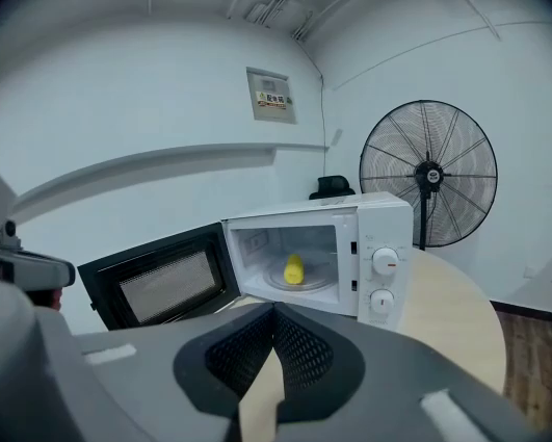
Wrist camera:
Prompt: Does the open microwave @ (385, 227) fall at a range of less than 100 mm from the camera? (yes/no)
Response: no

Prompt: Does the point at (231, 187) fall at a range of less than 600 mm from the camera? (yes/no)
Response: no

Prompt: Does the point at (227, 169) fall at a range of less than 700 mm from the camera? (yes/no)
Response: no

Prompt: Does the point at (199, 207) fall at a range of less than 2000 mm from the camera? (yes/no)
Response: yes

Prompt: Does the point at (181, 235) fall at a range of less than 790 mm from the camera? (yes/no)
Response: yes

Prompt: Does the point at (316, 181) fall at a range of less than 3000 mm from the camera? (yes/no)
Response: yes

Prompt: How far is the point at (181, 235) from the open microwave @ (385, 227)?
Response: That's roughly 405 mm.

